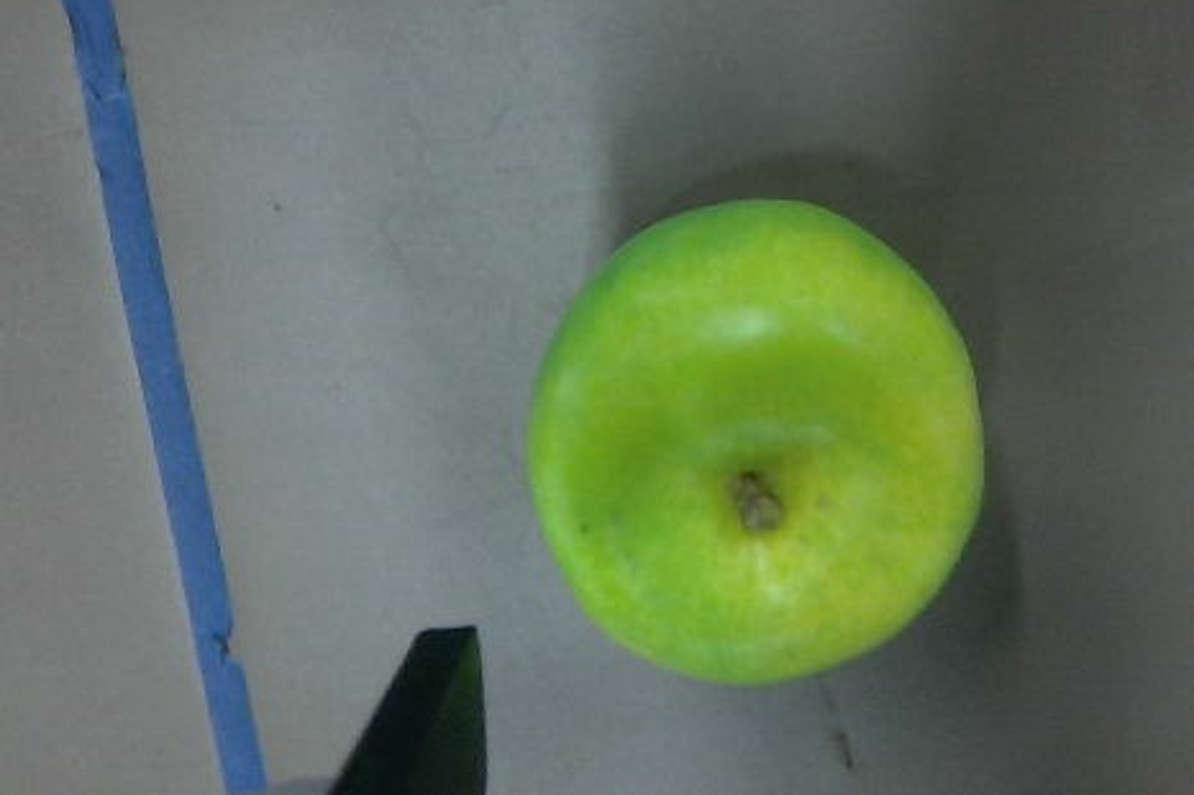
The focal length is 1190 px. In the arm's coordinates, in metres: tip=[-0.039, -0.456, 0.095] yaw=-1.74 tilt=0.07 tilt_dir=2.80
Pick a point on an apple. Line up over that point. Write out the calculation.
Apple: at (757, 424)
Where the gripper would land: (826, 550)
Gap right in the image ≈ -0.011 m
Gap up in the image ≈ 0.021 m
Image right, in the arm's axes = (cos(yaw), sin(yaw)) = (cos(-1.74), sin(-1.74)) = (-0.168, -0.986)
Image up, in the arm's axes = (-sin(yaw), cos(yaw)) = (0.986, -0.168)
Move = gap right · image right + gap up · image up = -0.011 · (-0.168, -0.986) + 0.021 · (0.986, -0.168) = (0.023, 0.007) m
Target = tip + move = (-0.039, -0.456) + (0.023, 0.007) = (-0.016, -0.449) m
Distance to move = √(0.023² + 0.007²) = 0.024 m
Lined up to begin with (within 0.02 m)? 0.024 ≥ 0.02, so no
